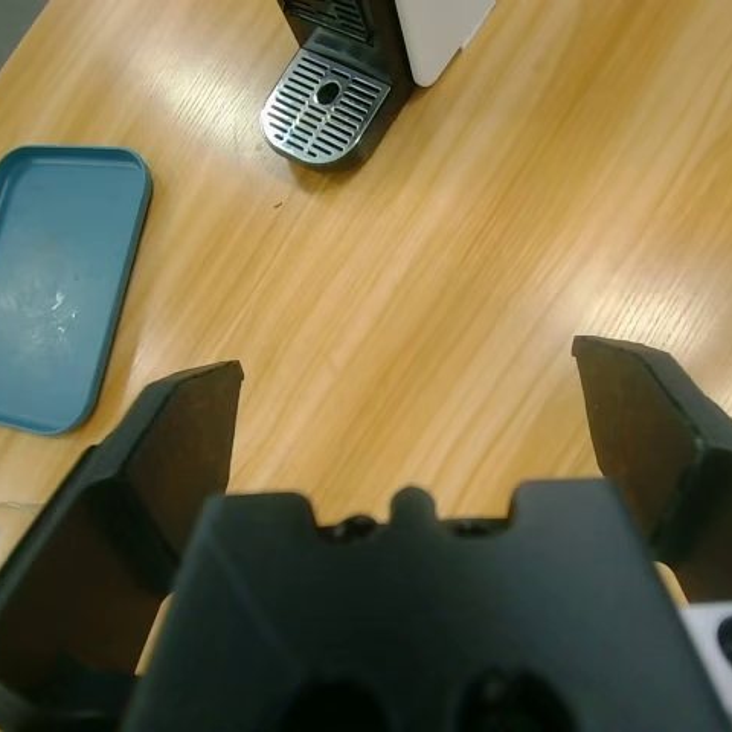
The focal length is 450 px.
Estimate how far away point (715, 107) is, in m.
0.293
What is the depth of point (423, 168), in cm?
32.7
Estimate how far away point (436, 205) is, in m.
0.322
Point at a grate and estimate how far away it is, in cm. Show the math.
Pixel: (322, 107)
Opposite edges: (291, 156), (345, 66)
Span in pixels = √((345 − 291)² + (156 − 66)²) = 105 px
Physical span ≈ 7.5 cm
Distance = focal length × physical span ÷ span in pixels = 450 × 7.5 ÷ 105 = 32.1 cm
